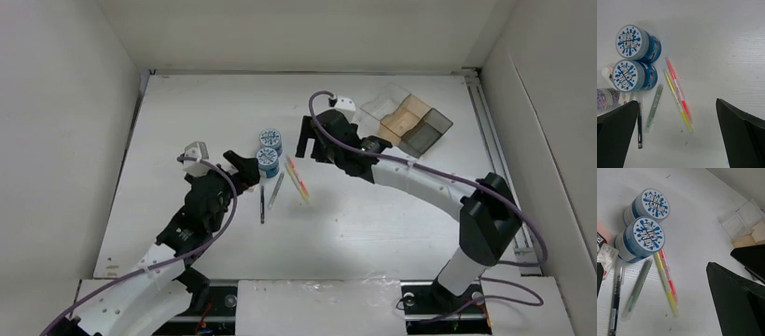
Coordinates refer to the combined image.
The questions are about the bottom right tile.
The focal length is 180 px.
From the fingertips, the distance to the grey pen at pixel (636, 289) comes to 7 inches.
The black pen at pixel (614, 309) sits 6 inches from the gripper's fingertips.
